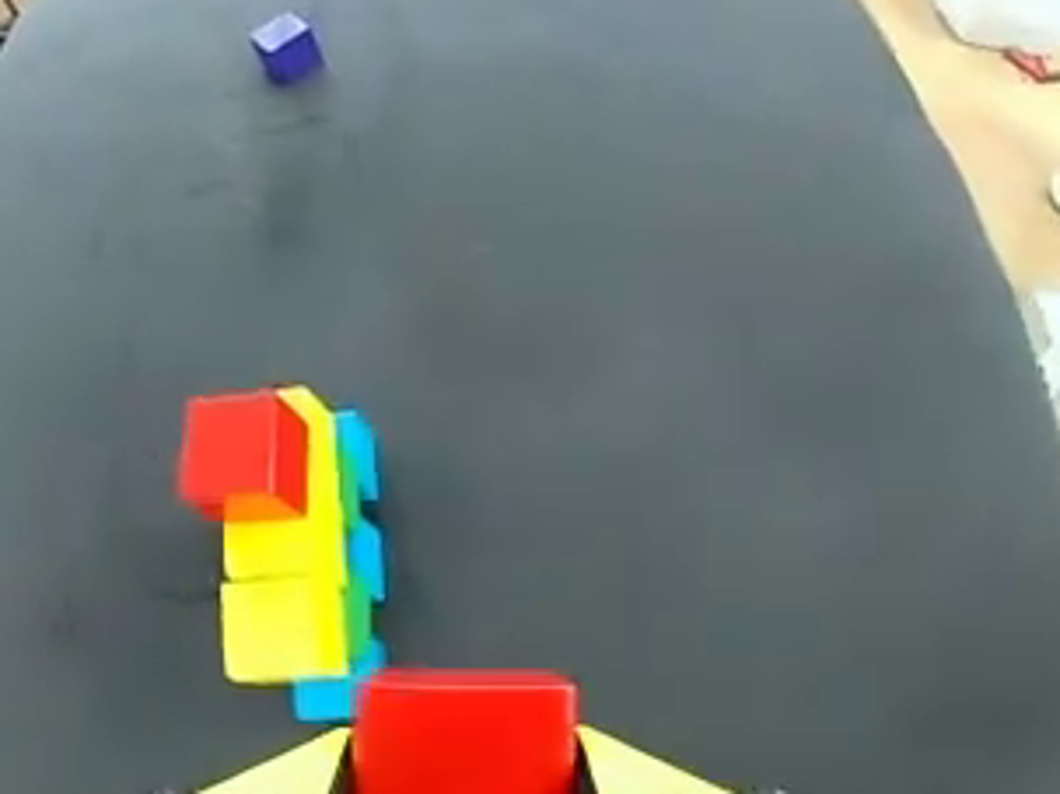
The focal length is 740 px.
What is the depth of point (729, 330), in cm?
31.8
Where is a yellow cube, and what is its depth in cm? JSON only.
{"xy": [281, 634], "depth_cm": 21.6}
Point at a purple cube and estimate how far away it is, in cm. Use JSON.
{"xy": [292, 50], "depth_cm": 39.1}
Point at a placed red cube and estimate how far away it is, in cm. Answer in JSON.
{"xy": [463, 757], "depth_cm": 9.8}
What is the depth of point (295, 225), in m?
0.374
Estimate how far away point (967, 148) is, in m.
1.154
